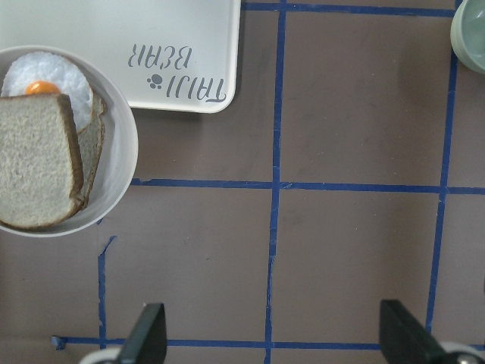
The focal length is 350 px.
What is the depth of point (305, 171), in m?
0.496
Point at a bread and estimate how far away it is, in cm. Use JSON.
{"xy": [41, 164], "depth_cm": 33.0}
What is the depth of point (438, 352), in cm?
11.0
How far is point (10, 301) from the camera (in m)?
0.510
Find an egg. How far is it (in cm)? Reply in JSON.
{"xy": [39, 72], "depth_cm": 33.7}
